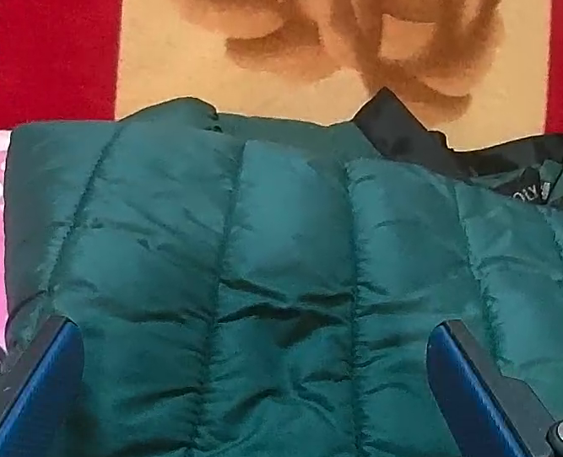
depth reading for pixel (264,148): 21.0 cm.
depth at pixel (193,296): 15.2 cm.
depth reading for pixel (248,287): 15.8 cm.
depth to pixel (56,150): 18.9 cm.
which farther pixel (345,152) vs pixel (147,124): Pixel (345,152).
